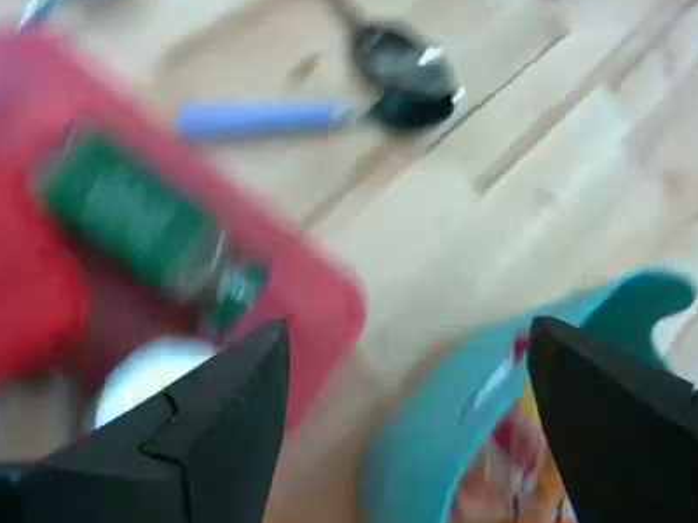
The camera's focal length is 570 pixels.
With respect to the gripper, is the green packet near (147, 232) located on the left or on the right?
left

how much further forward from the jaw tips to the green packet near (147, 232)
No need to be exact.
13 centimetres

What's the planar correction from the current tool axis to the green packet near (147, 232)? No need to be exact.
left 10 centimetres and down 2 centimetres

